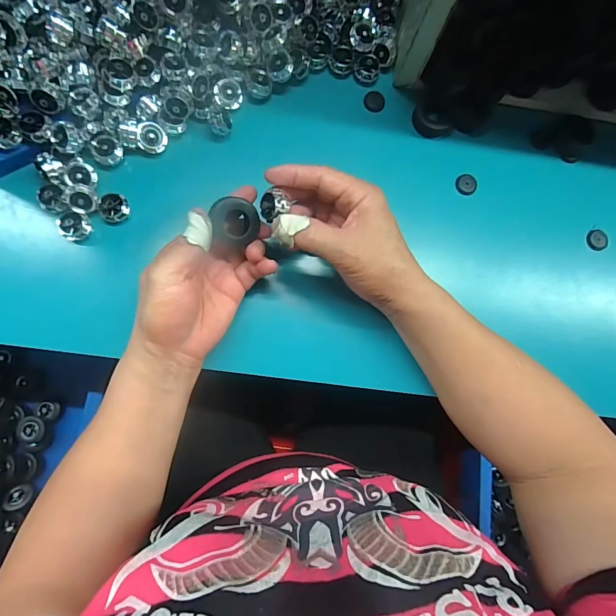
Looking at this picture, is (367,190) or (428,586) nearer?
(428,586)

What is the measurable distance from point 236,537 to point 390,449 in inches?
12.46

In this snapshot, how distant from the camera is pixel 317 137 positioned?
378 mm

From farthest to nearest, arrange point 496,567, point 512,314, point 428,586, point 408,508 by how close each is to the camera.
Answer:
point 512,314 > point 408,508 > point 496,567 > point 428,586

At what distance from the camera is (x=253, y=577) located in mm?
207

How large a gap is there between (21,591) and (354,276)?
1.008 feet

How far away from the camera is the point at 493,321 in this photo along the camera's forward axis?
1.200 ft

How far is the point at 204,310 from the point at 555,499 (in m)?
0.289

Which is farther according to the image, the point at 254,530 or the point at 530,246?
the point at 530,246

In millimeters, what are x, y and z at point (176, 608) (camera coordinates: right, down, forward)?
(-70, 160, 196)

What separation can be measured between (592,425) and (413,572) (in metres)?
0.178

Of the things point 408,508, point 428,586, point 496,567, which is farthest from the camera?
point 408,508

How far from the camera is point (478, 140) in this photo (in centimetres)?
38.0

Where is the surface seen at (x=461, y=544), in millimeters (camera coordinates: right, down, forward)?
(97, 149, 231)

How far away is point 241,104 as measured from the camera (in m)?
0.350

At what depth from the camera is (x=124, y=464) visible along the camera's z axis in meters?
0.268

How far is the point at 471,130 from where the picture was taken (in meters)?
0.378

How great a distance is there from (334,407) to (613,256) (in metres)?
0.376

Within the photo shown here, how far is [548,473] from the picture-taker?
26.4cm

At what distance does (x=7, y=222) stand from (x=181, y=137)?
0.168 meters

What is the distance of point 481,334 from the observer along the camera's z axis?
0.287m

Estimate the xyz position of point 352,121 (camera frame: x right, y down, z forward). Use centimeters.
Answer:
(4.6, -19.1, 37.6)

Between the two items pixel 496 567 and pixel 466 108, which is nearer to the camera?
pixel 496 567
